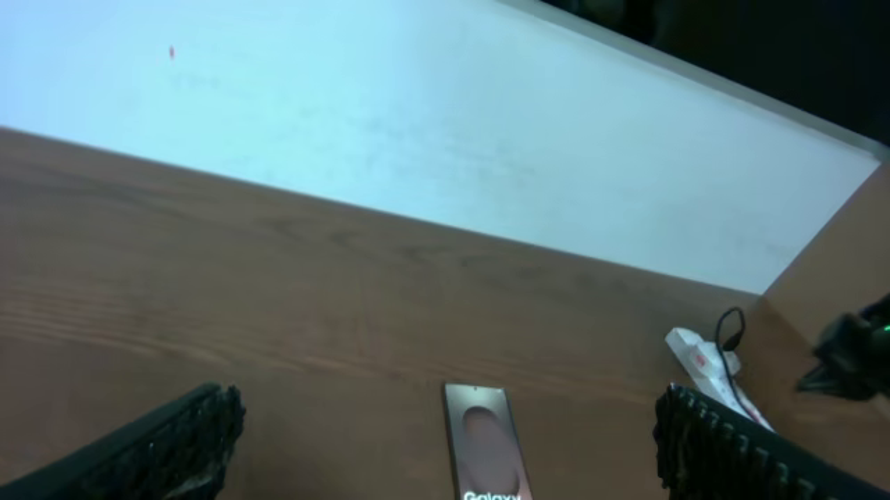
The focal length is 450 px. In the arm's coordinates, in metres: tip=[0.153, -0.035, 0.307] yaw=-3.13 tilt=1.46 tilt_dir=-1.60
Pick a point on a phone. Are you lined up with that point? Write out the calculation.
Phone: at (483, 439)
Spot straight below the gripper: below the image
Error right in the image ≈ 0.150 m
Error up in the image ≈ 0.224 m
Image right, in the arm's axes = (cos(yaw), sin(yaw)) = (cos(-3.13), sin(-3.13)) = (-1.000, -0.012)
Image up, in the arm's axes = (-sin(yaw), cos(yaw)) = (0.012, -1.000)
Move = error right · image right + error up · image up = 0.150 · (-1.000, -0.012) + 0.224 · (0.012, -1.000) = (-0.147, -0.226) m
Target = tip + move = (0.153, -0.035) + (-0.147, -0.226) = (0.006, -0.261) m
Distance to move = √((-0.147)² + (-0.226)²) = 0.270 m
Lined up (within 0.02 m)? 0.270 ≥ 0.02, so no
